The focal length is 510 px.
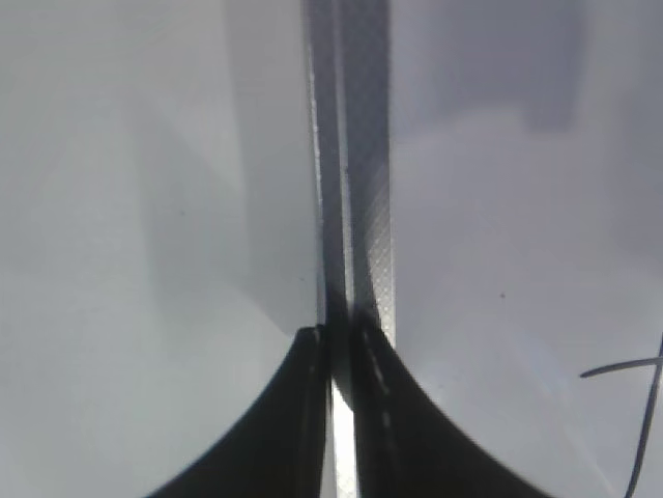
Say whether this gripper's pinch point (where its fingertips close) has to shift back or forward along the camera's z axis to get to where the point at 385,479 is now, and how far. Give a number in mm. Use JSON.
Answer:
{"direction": "back", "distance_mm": 55}

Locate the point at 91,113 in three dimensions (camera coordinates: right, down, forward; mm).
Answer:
(-60, -29, 127)

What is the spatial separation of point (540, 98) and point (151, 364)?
13.0cm

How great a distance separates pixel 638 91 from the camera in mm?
136

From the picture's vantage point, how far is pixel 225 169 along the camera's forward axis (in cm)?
13.3

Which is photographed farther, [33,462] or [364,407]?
[33,462]

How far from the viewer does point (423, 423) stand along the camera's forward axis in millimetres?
79

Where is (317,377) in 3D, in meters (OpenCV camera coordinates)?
(-0.003, 0.027, 0.094)

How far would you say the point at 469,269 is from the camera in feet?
0.477

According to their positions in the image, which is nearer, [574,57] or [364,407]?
[364,407]

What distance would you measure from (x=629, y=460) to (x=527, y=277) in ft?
0.280

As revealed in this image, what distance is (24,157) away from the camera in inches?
5.08

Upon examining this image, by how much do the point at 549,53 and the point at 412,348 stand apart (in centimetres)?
8.8

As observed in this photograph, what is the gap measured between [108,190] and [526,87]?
4.39 inches

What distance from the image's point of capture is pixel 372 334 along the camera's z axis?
0.111m

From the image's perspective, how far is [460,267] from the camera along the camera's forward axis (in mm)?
145

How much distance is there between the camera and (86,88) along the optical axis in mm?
124

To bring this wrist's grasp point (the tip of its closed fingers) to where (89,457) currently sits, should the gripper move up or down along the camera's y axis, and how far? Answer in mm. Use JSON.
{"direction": "down", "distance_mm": 38}

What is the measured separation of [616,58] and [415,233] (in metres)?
0.068

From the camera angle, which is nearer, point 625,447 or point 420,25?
point 420,25

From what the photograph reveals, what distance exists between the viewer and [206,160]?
132 mm

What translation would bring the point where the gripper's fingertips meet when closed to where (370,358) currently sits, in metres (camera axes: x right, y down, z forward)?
(0.005, -0.007, -0.021)

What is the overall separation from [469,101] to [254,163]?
0.058 meters

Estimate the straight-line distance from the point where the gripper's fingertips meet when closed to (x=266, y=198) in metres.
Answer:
0.048

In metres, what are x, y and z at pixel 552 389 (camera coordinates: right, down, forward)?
(0.070, 0.050, 0.163)
